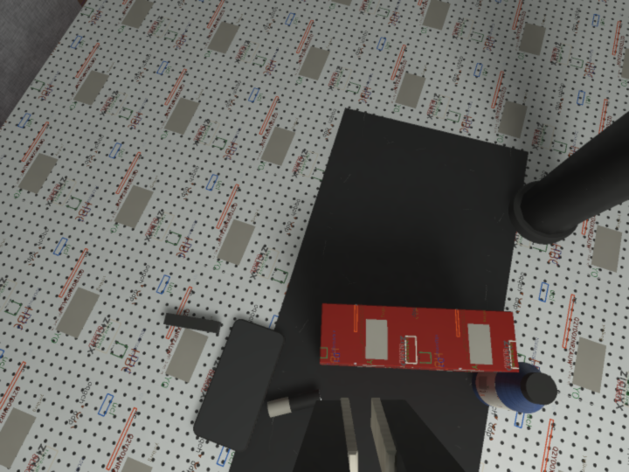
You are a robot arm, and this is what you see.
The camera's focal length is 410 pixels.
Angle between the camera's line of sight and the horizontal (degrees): 72 deg
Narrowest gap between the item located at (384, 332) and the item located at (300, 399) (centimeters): 2.9 centimeters
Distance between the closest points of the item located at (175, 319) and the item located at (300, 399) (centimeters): 10.8 centimeters
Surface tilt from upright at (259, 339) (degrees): 90 deg
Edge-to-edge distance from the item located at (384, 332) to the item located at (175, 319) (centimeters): 13.4 centimeters
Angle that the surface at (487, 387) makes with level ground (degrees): 90 deg
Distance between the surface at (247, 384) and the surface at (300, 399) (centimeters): 7.0 centimeters
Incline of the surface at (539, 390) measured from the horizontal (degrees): 0 deg
